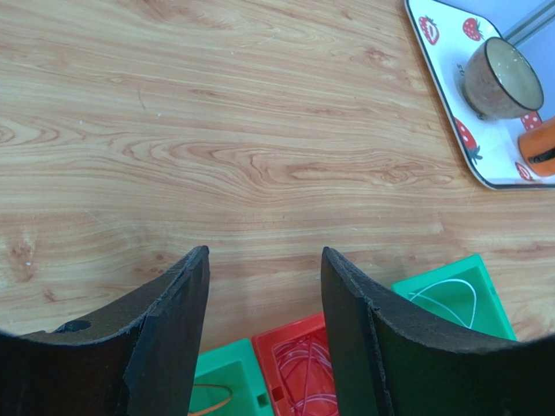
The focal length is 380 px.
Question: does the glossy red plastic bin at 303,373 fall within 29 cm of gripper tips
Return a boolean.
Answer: True

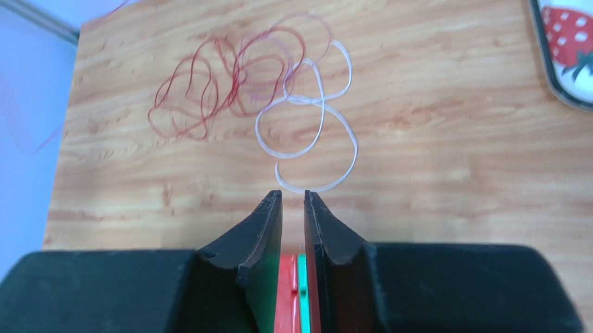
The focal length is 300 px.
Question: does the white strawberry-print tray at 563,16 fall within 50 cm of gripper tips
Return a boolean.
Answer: True

